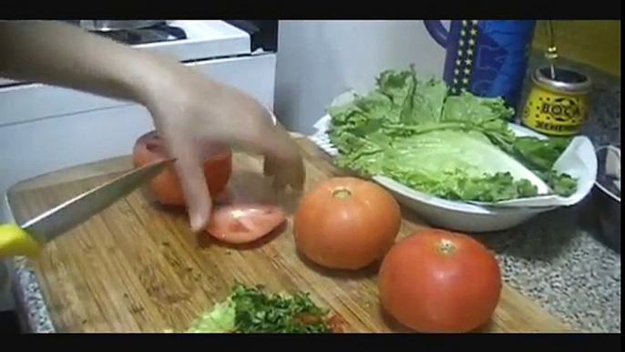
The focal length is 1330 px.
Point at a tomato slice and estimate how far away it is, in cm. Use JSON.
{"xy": [244, 222], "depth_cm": 119.1}
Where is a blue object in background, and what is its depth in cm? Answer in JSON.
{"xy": [486, 56], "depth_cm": 132.4}
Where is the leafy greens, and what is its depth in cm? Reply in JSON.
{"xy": [443, 141], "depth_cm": 128.8}
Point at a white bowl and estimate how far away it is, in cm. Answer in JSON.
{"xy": [462, 210], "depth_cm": 118.4}
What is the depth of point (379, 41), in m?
1.46
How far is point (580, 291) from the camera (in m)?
1.15
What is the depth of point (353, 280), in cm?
114.9
